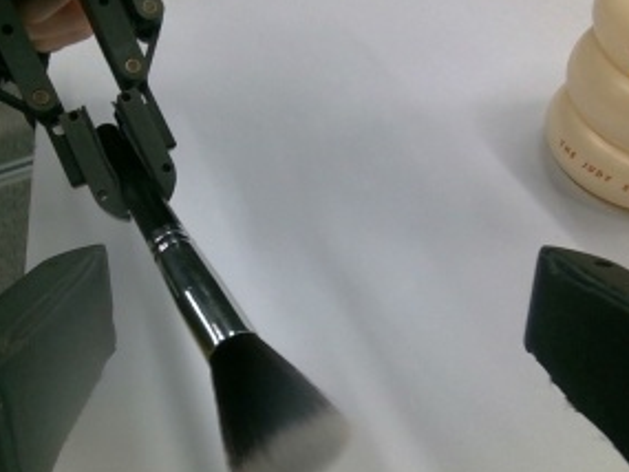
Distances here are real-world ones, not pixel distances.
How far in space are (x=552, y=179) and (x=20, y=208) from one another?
1.33 meters

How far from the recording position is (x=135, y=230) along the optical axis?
0.867 ft

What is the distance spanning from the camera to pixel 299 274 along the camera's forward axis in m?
0.24

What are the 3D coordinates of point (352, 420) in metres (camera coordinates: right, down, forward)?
(0.015, 0.076, 0.198)

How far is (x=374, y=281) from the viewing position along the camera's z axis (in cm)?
23.6

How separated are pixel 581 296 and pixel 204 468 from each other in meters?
0.16

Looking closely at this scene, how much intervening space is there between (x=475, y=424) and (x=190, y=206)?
0.18 meters

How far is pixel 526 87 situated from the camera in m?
0.31

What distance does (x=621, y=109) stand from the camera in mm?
218

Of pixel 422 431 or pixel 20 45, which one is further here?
pixel 422 431

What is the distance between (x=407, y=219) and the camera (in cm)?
25.7

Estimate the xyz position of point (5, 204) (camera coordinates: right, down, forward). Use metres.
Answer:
(-0.843, -0.087, 1.242)

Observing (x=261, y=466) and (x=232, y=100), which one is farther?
(x=232, y=100)

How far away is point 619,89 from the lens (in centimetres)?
21.6

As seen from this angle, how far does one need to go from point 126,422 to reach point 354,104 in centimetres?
22.8

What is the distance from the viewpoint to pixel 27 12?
17.2 cm

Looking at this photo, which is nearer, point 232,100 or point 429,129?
point 429,129
